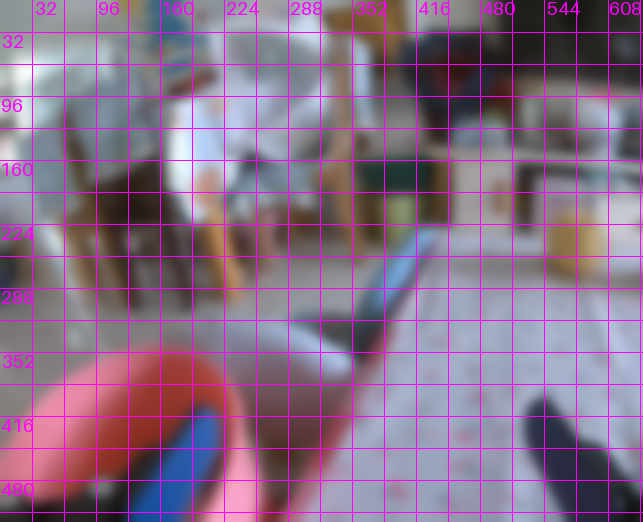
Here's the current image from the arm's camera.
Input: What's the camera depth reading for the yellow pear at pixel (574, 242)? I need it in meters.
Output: 0.368
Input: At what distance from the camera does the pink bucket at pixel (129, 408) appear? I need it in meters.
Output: 0.283
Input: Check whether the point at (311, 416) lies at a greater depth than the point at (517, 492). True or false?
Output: True.
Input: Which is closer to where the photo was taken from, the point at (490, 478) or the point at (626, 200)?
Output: point at (490, 478)
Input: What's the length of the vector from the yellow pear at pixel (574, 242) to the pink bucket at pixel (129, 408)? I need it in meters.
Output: 0.492
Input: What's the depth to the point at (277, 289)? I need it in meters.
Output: 1.478
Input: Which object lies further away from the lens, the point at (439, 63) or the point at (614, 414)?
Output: point at (439, 63)
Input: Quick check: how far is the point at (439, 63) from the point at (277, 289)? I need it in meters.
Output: 1.107
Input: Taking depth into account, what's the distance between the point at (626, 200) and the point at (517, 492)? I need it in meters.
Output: 1.414
